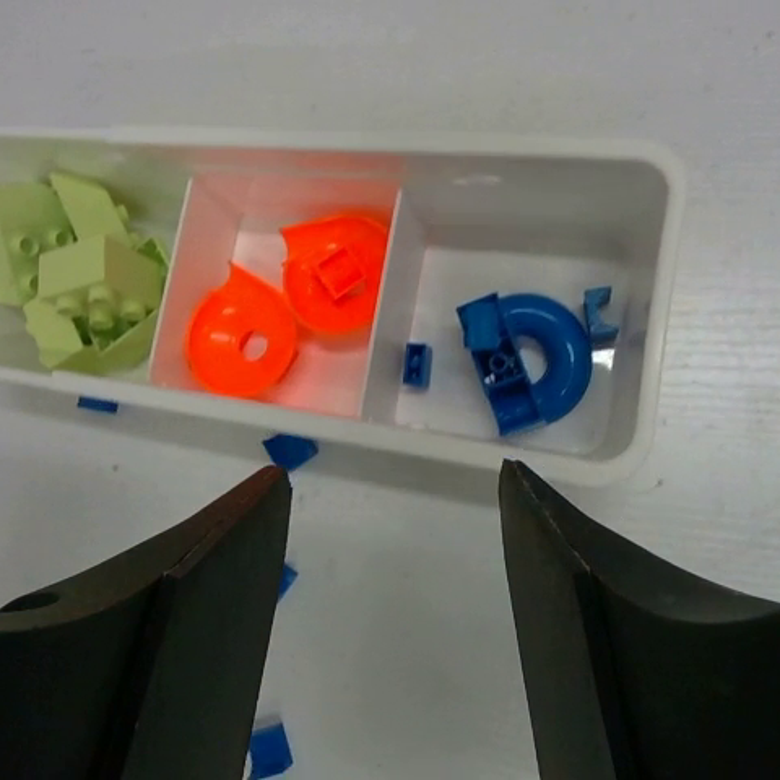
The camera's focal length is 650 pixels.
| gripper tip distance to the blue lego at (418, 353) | 10.0 centimeters |
